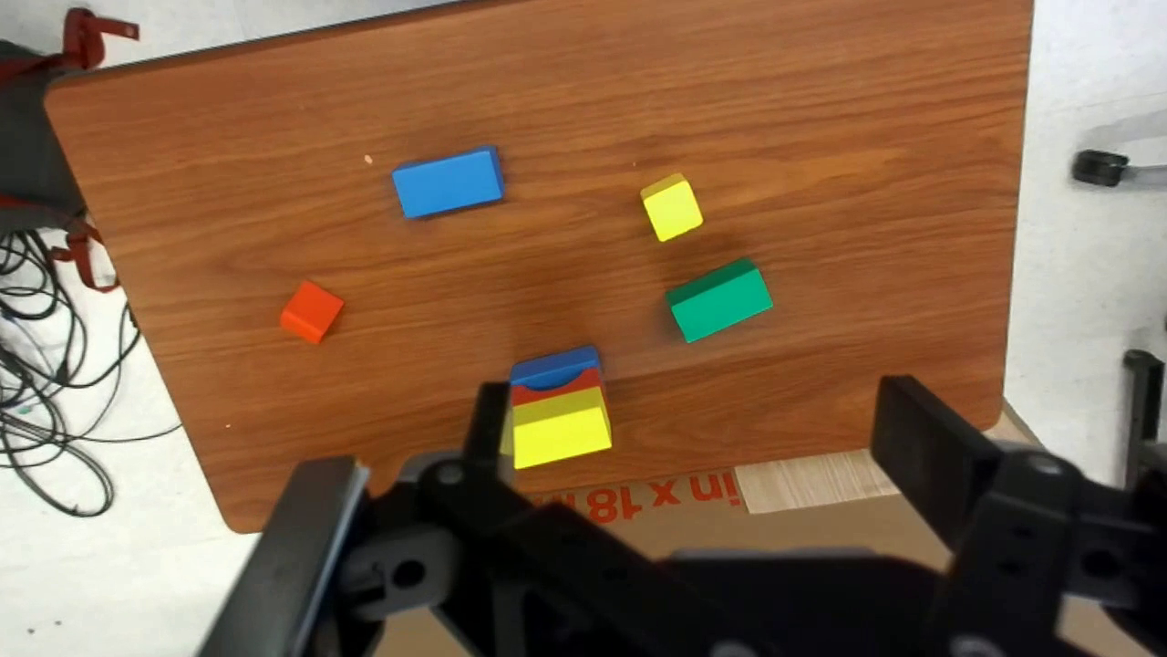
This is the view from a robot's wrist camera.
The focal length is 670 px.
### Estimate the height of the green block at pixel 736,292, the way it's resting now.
29 mm

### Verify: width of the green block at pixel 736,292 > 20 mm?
yes

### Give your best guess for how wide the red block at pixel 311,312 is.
31 mm

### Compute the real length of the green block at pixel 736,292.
59 mm

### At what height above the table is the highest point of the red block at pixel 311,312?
23 mm

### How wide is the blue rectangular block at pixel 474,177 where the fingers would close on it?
29 mm

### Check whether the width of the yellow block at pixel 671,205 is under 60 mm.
yes

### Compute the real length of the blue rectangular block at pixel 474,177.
63 mm

